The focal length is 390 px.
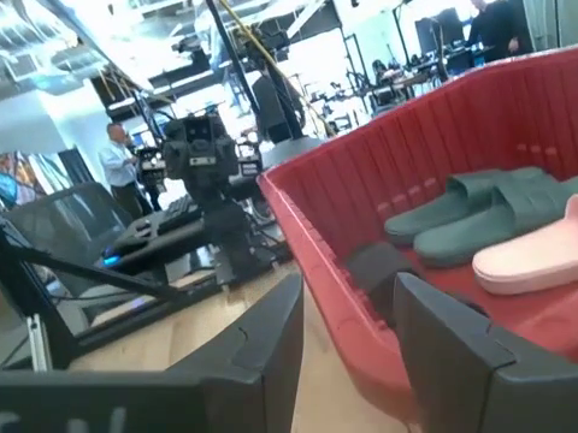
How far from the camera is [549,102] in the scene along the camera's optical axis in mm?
523

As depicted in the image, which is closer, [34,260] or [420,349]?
[420,349]

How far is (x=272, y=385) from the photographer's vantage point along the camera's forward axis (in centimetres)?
6.3

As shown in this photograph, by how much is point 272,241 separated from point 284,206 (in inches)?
18.19

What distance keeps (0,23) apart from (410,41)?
184.39 inches

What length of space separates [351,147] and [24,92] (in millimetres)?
5639

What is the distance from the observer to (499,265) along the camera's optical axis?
0.426 metres

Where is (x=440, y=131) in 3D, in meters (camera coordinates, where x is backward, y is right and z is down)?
(-0.656, 0.261, -0.146)

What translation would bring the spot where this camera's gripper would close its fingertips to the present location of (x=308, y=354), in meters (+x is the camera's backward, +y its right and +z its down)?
(-0.384, 0.007, 0.155)

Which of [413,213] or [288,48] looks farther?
[288,48]

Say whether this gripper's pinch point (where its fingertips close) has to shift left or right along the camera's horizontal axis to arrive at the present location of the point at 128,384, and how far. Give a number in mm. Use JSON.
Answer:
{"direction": "left", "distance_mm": 33}

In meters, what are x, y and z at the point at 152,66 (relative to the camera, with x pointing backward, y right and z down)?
(-5.336, -1.799, -1.990)

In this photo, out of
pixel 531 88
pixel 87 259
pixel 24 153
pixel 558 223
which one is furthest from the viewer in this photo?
pixel 24 153

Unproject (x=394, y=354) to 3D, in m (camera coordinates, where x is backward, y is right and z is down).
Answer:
(-0.135, 0.037, 0.048)

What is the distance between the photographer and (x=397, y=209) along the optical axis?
0.667 meters

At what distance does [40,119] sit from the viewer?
5038 millimetres

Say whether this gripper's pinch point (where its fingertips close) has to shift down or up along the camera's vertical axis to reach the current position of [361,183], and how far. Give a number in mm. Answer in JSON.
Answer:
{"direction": "up", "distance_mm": 74}

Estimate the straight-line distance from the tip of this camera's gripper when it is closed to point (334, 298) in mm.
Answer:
82

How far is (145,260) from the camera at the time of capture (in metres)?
1.113

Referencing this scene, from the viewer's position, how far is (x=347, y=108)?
467.6 centimetres

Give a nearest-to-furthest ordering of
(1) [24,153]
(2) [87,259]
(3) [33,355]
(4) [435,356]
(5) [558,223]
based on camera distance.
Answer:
(4) [435,356] → (5) [558,223] → (3) [33,355] → (2) [87,259] → (1) [24,153]

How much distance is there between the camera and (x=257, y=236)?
2.724 feet

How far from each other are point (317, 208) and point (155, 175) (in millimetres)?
253

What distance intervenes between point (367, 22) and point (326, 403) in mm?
5194

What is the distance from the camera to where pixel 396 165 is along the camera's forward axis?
652mm

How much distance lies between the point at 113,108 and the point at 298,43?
2.560m

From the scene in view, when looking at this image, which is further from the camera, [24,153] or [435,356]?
[24,153]
